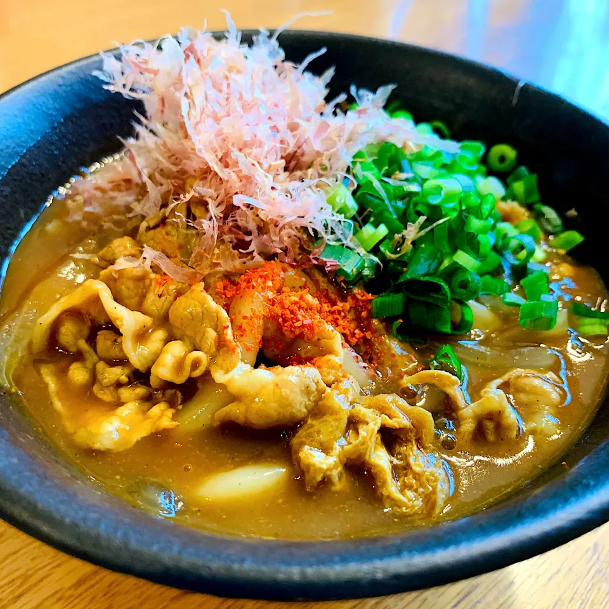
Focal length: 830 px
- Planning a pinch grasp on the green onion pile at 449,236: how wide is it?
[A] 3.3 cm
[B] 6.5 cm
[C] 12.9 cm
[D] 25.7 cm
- B
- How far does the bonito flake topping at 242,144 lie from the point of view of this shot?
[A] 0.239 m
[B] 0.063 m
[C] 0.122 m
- A
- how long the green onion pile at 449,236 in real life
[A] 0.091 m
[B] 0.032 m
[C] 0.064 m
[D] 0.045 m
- A
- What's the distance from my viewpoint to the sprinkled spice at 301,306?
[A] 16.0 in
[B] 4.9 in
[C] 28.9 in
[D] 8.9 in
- D
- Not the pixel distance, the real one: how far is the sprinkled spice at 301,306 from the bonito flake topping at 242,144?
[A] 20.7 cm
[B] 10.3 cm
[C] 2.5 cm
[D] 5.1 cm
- D
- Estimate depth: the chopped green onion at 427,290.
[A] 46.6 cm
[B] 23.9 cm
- B
